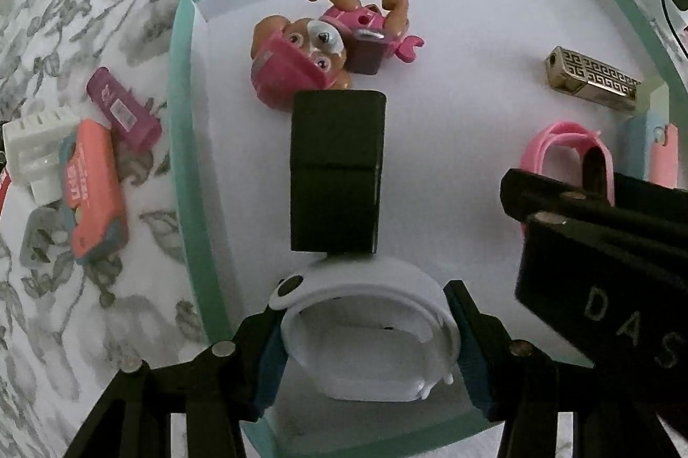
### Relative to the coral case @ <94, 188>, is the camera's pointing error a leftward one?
No.

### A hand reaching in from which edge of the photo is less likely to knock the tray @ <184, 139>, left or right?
Right.

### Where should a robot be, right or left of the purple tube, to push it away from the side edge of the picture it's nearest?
Left.

